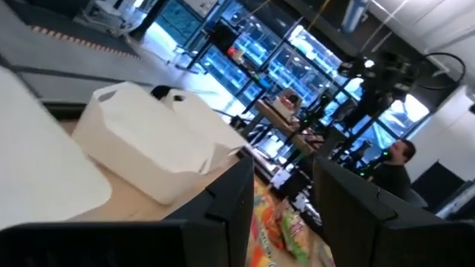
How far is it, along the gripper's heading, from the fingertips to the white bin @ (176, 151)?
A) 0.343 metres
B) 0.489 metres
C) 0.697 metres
A) 0.343 metres
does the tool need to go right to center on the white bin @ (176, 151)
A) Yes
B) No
B) No
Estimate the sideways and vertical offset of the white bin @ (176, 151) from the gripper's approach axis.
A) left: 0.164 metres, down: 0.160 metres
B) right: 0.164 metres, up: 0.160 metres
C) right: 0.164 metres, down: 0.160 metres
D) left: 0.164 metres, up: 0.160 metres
A) left: 0.164 metres, down: 0.160 metres
